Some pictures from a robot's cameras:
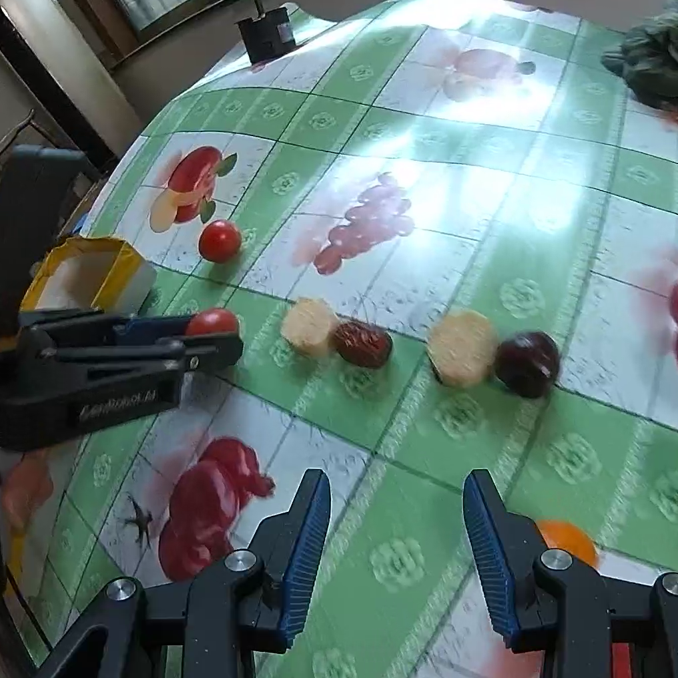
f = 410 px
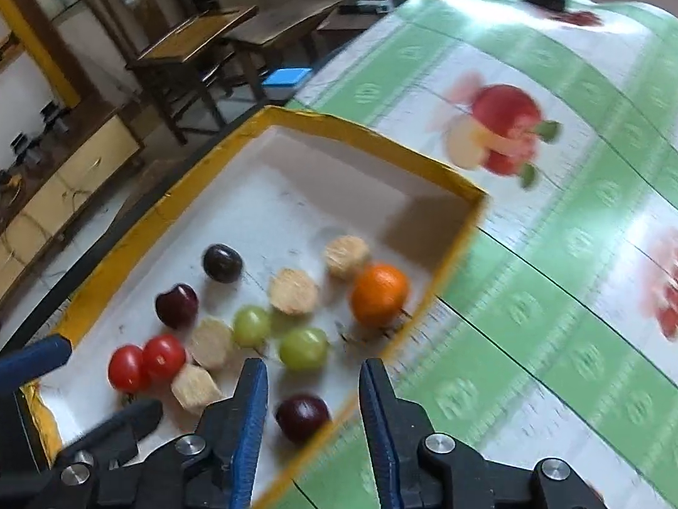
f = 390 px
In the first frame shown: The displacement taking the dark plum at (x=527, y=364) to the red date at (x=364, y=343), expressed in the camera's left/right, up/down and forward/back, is 6.6 cm left, 1.0 cm up and 3.1 cm forward.
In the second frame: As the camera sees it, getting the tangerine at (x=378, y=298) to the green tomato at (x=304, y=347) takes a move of 3.8 cm left, 2.6 cm down and 0.8 cm forward.
